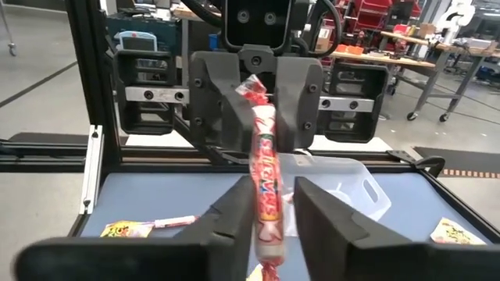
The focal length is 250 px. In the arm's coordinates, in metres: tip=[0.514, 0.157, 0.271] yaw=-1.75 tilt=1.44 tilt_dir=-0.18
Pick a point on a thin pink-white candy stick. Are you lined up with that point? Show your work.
Thin pink-white candy stick: pixel (175, 222)
Going straight down, the gripper lands at: (276, 184)
Error right in the picture ~ -0.122 m
Error up in the picture ~ 0.210 m (as if seen from straight overhead; perspective puts the point's pixel below the landing spot)
Picture right, in the arm's axes = (cos(yaw), sin(yaw)) = (cos(-1.75), sin(-1.75)) = (-0.178, -0.984)
Picture up, in the arm's axes = (-sin(yaw), cos(yaw)) = (0.984, -0.178)
Move = error right * picture right + error up * picture up = -0.122 * (-0.178, -0.984) + 0.210 * (0.984, -0.178) = (0.228, 0.083) m
Target = tip + move = (0.514, 0.157) + (0.228, 0.083) = (0.742, 0.240) m
Length of the move = sqrt(0.228**2 + 0.083**2) = 0.243 m
Lined up (within 0.02 m)? 0.243 >= 0.02, so no
